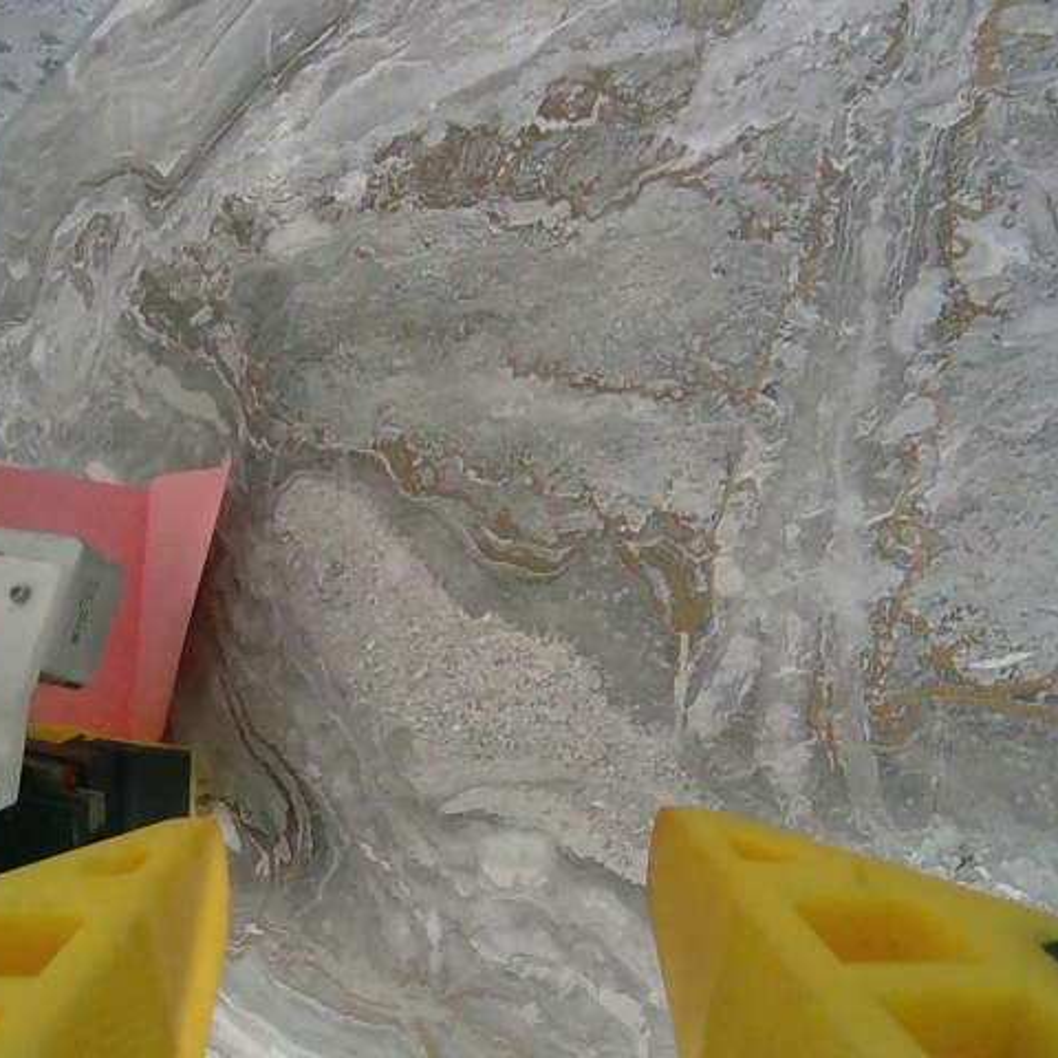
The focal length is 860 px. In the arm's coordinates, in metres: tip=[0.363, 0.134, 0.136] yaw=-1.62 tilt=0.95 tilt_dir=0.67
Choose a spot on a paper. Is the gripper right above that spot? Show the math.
Paper: at (175, 574)
Spot straight below the gripper: (824, 781)
Offset right in the image ≈ -0.226 m
Offset up in the image ≈ 0.071 m
Image right, in the arm's axes = (cos(yaw), sin(yaw)) = (cos(-1.62), sin(-1.62)) = (-0.049, -0.999)
Image up, in the arm's axes = (-sin(yaw), cos(yaw)) = (0.999, -0.049)
Move = offset right * image right + offset up * image up = -0.226 * (-0.049, -0.999) + 0.071 * (0.999, -0.049) = (0.082, 0.222) m
New position = tip + move = (0.363, 0.134) + (0.082, 0.222) = (0.445, 0.356) m
Length of the move = sqrt(0.082^2 + 0.222^2) = 0.237 m
Lined up (within 0.02 m)? 0.237 >= 0.02, so no
